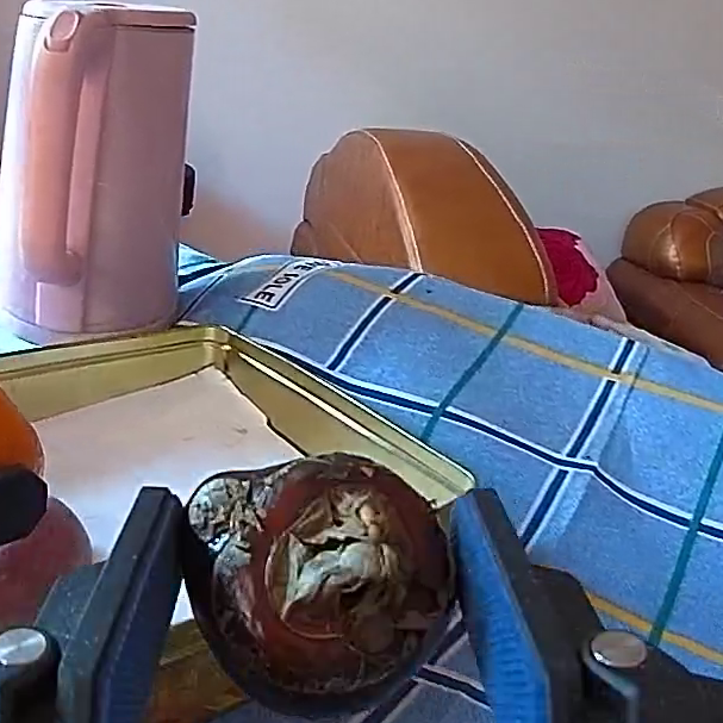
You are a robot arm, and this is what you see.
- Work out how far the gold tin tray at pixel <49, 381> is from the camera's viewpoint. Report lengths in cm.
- 36 centimetres or so.
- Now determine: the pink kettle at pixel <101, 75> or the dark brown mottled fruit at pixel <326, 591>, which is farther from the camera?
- Farther: the pink kettle
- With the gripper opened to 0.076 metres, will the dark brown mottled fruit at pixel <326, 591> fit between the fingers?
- Yep.
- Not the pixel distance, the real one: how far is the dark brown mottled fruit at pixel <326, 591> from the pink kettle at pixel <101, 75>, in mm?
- 373 millimetres
